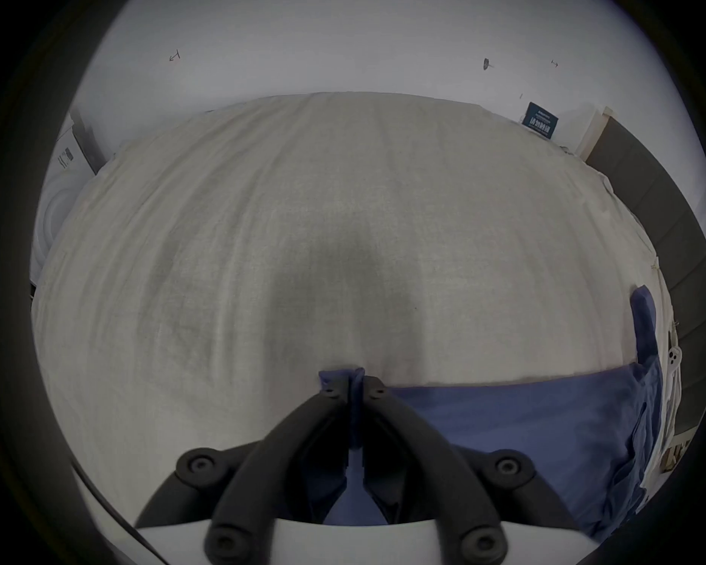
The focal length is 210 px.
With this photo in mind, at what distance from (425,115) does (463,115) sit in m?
0.145

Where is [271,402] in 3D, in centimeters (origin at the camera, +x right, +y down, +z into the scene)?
(-4.5, 6.6, 10.1)

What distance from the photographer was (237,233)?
15.4cm

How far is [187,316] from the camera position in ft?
0.392

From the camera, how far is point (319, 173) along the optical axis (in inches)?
7.62

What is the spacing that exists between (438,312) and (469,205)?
125mm

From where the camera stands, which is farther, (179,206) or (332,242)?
(179,206)

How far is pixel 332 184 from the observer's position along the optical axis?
7.28 inches

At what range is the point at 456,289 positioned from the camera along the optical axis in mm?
138

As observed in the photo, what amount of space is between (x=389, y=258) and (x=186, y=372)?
0.519 ft

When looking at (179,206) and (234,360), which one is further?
(179,206)

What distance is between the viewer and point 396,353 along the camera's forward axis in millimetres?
117

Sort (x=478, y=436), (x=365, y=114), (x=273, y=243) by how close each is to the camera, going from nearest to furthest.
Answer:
1. (x=478, y=436)
2. (x=273, y=243)
3. (x=365, y=114)

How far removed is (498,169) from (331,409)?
0.342 m

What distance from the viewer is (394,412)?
0.234 feet

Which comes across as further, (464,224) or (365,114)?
(365,114)

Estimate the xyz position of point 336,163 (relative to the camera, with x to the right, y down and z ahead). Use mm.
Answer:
(-18, -125, 203)

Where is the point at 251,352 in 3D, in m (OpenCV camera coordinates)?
(-0.060, 0.041, 0.113)

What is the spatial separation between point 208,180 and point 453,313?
27.7 centimetres

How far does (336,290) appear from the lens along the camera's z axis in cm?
13.4

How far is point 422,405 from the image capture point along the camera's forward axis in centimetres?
10.3

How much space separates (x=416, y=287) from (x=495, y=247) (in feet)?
0.301

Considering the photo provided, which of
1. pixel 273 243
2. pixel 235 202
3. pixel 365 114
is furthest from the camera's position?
pixel 365 114
